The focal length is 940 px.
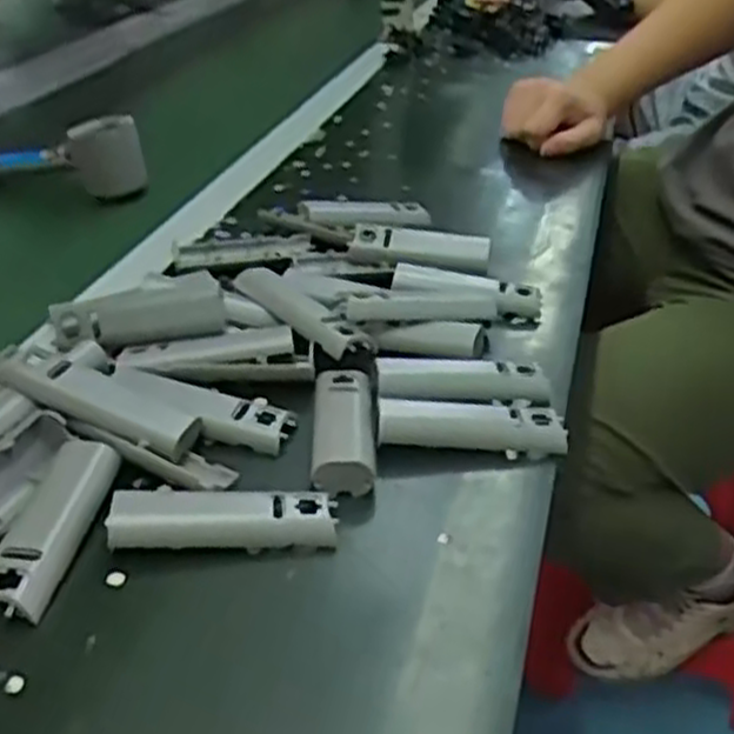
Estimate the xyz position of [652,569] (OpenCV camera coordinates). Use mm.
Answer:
(320, 227, 1029)

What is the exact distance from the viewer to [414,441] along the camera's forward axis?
0.51 m

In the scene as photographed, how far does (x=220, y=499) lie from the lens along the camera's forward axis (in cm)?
45.3

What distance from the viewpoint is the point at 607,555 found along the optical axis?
97.6 centimetres

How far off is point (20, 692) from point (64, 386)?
17.8 cm

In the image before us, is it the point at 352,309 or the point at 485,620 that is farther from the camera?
the point at 352,309

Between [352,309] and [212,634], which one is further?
[352,309]

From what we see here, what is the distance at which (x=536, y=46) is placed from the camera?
1497 millimetres

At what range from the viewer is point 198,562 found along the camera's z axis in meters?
0.43

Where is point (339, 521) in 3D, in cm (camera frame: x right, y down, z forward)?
(-1.4, 7.6, 46.0)

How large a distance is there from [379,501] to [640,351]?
53.7 cm

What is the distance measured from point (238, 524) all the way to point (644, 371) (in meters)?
0.62

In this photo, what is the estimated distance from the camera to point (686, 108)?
5.897ft

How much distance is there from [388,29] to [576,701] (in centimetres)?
109.6

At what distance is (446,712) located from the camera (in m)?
0.37

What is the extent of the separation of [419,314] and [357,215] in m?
0.19

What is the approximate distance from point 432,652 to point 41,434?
23.9cm

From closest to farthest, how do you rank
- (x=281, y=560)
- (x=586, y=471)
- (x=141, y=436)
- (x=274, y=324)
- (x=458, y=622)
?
(x=458, y=622)
(x=281, y=560)
(x=141, y=436)
(x=274, y=324)
(x=586, y=471)

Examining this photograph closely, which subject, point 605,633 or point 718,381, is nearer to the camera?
point 718,381

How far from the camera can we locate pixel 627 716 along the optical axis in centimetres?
134.1

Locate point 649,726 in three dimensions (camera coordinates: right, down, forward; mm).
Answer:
(414, 526, 1336)

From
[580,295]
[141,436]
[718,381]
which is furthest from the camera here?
[718,381]

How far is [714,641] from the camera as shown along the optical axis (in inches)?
48.45
